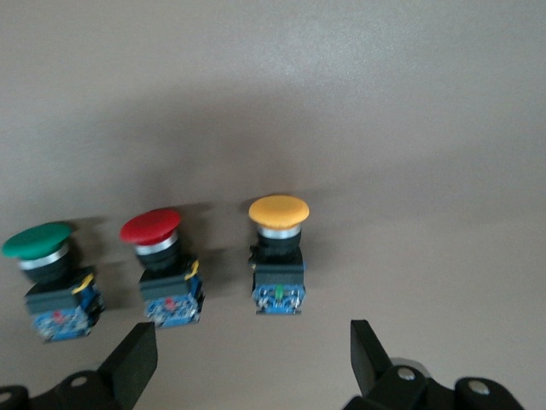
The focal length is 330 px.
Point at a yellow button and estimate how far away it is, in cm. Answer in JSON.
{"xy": [279, 213], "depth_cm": 21.1}
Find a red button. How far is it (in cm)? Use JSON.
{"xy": [152, 226], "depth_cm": 21.2}
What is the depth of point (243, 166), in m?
0.23
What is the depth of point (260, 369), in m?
0.28
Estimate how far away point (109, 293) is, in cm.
25.5
